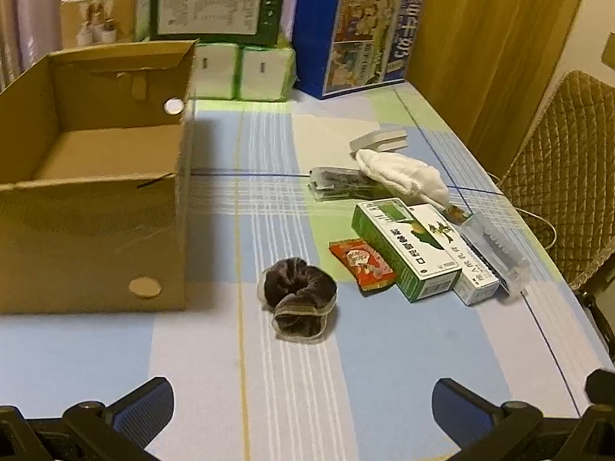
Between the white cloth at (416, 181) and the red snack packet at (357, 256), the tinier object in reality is the red snack packet.
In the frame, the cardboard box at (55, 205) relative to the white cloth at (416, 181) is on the left.
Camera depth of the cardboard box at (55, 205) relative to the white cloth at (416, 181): closer.
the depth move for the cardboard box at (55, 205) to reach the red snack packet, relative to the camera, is farther
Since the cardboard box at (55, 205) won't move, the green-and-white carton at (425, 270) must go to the left in the image to meet it.
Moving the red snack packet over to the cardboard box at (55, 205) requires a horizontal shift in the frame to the left.
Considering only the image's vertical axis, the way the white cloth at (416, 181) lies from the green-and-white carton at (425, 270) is up.
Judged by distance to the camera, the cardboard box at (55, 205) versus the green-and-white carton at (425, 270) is closer.
